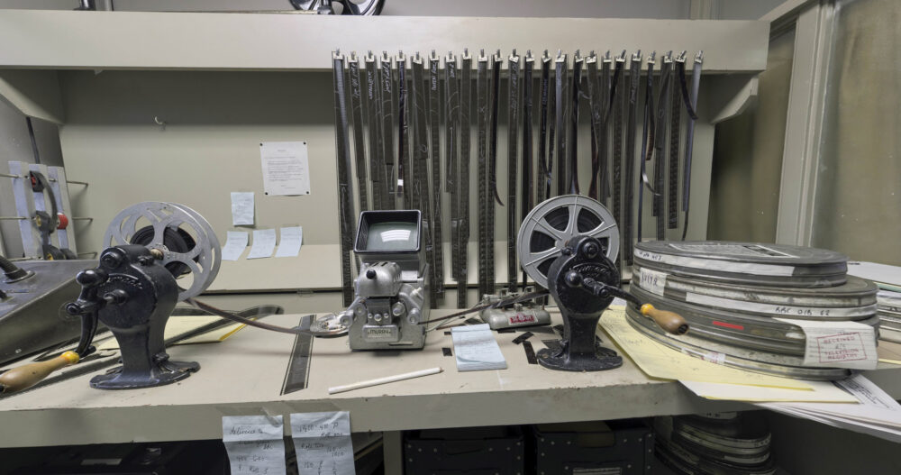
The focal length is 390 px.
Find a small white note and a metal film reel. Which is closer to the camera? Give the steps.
Small white note: at (838, 344), depth ≈ 52.4 cm
Metal film reel: at (175, 221), depth ≈ 64.8 cm
Depths: 52.4 < 64.8
Closer to the camera: small white note
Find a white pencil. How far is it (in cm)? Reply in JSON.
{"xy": [384, 380], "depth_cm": 56.3}
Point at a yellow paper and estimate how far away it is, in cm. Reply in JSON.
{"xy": [680, 362], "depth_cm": 58.5}
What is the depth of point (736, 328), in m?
0.572
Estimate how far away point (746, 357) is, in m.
0.568
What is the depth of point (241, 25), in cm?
95.3
